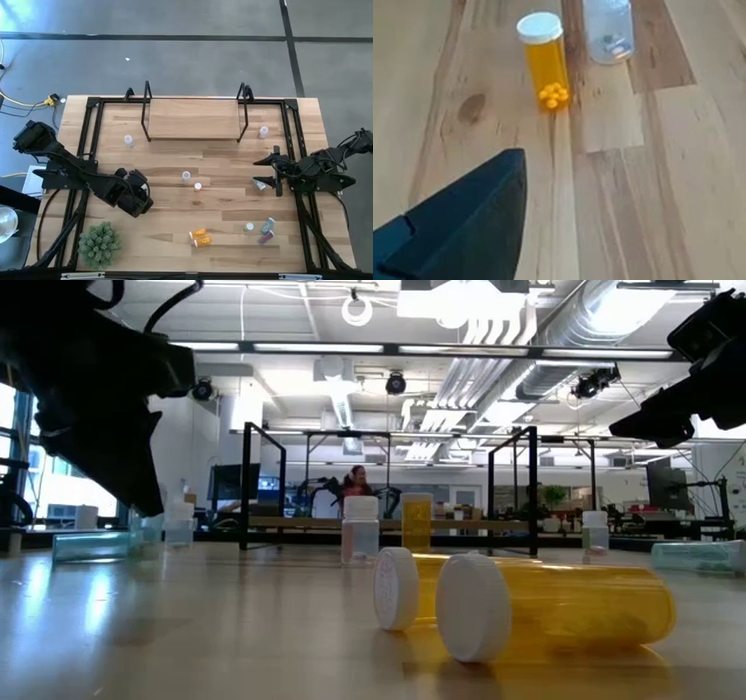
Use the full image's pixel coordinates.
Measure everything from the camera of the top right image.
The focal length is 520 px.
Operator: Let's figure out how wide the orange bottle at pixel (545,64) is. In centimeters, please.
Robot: approx. 2.4 cm
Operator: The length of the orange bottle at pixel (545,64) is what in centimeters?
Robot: approx. 6.5 cm
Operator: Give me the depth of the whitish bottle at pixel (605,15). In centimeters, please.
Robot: approx. 35.4 cm
